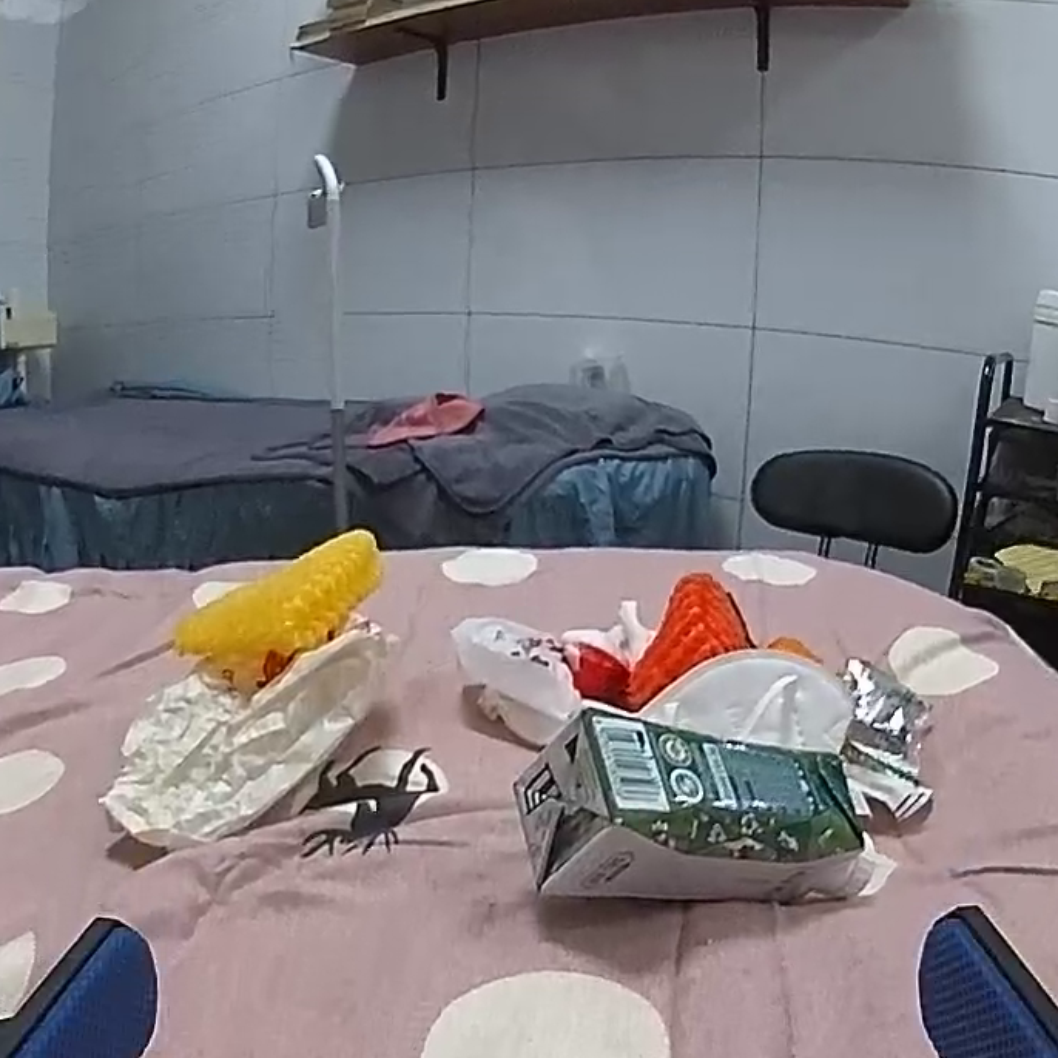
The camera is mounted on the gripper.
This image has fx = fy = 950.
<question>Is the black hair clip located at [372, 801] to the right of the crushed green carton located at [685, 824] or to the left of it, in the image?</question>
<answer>Left</answer>
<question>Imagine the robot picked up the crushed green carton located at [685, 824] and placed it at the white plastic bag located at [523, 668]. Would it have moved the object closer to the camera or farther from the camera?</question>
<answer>Farther</answer>
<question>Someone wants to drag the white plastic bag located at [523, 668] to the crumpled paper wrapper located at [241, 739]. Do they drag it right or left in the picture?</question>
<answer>Left</answer>
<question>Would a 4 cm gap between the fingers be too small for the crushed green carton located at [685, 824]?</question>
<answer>Yep</answer>
